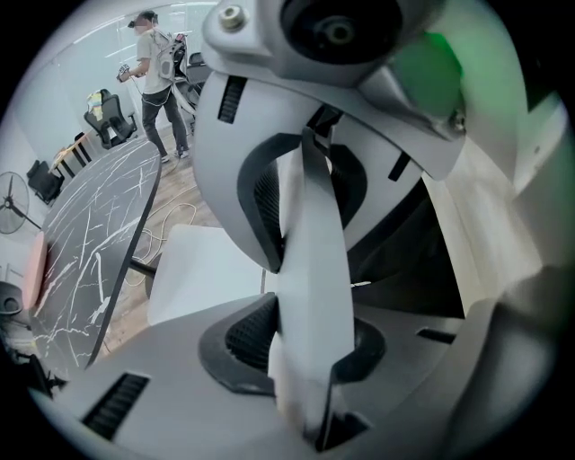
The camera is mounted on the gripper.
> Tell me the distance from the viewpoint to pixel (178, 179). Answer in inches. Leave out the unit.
43.6
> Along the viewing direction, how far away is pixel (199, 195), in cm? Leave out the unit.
104.9
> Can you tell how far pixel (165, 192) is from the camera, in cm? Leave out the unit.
100.9
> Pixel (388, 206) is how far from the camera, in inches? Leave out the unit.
3.6
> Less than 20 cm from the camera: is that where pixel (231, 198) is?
Yep
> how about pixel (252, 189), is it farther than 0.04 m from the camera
Yep
